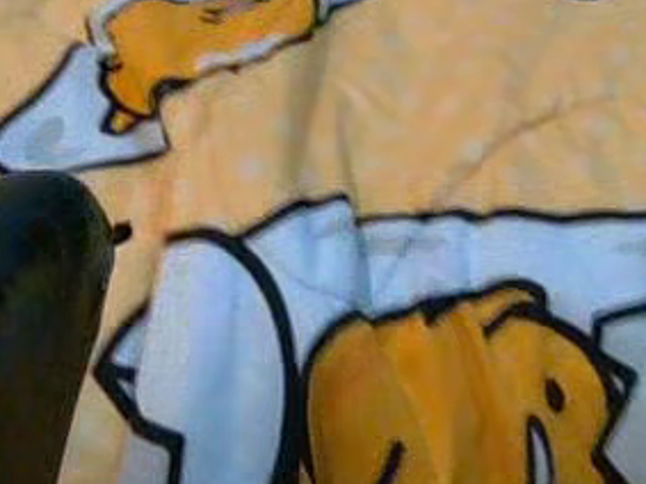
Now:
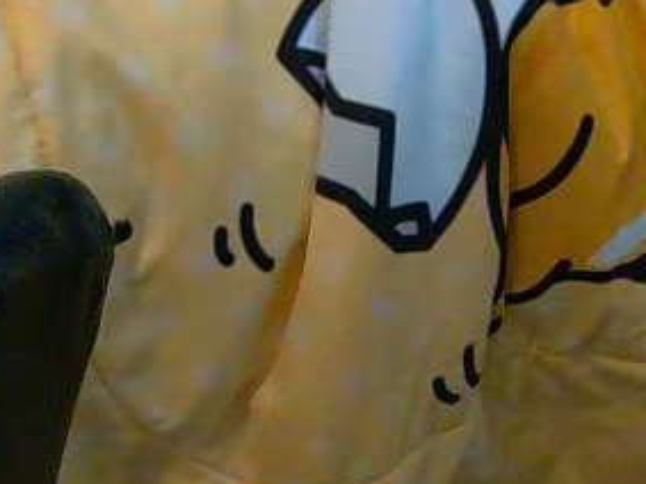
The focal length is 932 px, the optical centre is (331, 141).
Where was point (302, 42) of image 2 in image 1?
[119, 359]
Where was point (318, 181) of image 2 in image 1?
out of view
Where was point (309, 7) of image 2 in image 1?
[130, 325]
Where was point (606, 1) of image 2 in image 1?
[429, 321]
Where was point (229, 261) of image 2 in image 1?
out of view
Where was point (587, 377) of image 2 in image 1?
out of view
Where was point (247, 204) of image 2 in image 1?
out of view
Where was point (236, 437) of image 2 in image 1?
out of view
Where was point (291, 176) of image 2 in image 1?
out of view
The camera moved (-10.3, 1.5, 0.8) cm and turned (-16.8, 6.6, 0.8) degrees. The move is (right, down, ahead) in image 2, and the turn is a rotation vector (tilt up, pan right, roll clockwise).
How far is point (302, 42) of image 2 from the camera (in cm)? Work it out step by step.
Same point in image 1: (119, 359)
Lens distortion: small
Corrected for the turn = (119, 359) rotated by (16.8, -6.6, -0.8) degrees = (10, 88)
Disparity in x = 10 − 302 = -292 px
Pixels from centre = 10 − 331 = -321 px
Depth = (focal length × move right − pixels from centre × move ahead) / disparity = (932 × (-10.3) − (-321) × 0.8) / (-292) = (-9599.6 − (-256.8)) / (-292) = -9342.8 / (-292) = 32.0 cm
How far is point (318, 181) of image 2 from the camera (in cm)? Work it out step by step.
Same point in image 1: out of view, so can't triangulate
Estimated depth ≈ 30.6 cm
